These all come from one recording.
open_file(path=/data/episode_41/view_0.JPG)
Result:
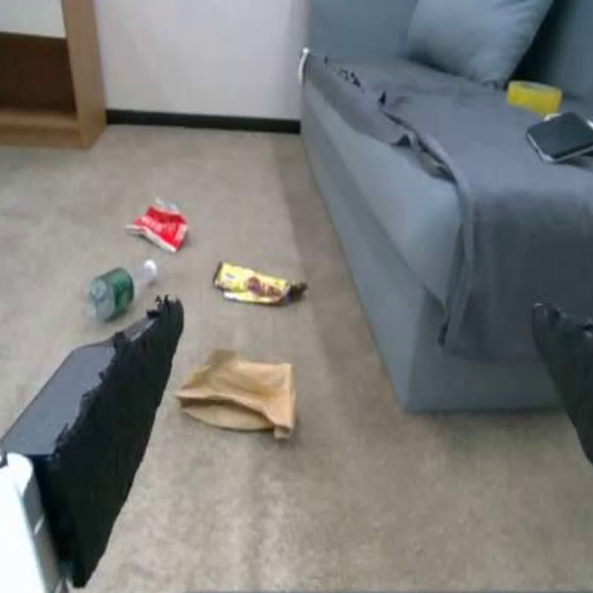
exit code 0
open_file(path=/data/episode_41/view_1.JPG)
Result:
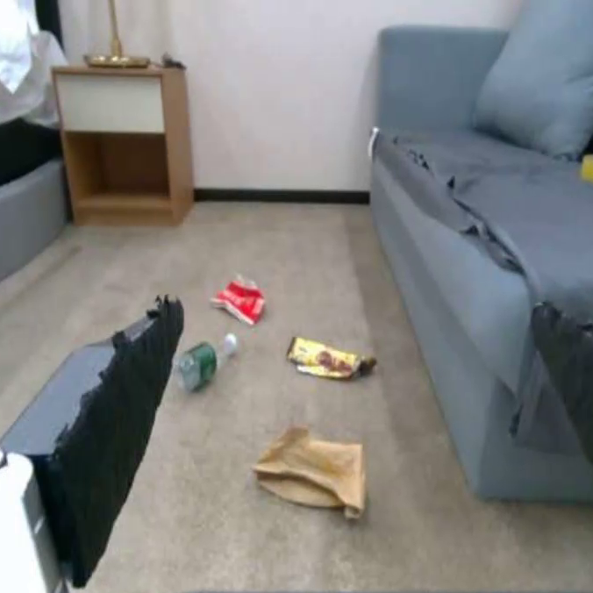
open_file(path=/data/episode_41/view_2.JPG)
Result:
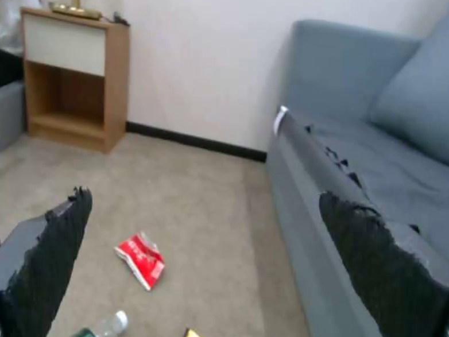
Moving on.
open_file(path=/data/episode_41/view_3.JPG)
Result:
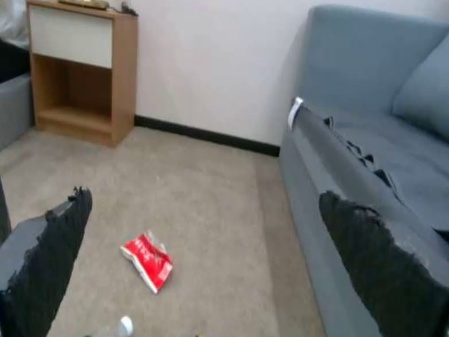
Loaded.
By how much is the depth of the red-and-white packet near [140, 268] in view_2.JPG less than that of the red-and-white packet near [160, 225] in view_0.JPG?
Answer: 326 millimetres.
